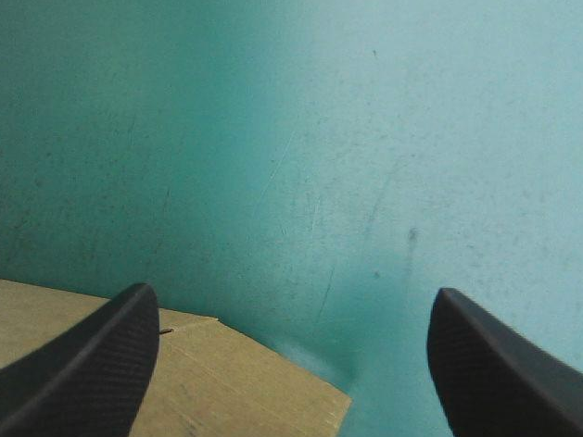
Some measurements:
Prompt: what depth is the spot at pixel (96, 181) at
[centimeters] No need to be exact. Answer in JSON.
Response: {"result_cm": 39}

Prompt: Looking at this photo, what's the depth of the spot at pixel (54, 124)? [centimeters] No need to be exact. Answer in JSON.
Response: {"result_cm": 40}

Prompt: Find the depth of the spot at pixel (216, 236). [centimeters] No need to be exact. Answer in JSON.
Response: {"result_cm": 36}

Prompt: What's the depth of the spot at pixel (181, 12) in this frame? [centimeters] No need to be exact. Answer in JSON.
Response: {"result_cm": 40}

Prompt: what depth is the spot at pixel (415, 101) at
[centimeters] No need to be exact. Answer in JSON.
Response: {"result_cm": 35}

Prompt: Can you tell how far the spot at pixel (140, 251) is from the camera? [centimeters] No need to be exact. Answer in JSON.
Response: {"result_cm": 37}

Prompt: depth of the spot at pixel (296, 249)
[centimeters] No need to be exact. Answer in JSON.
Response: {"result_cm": 35}

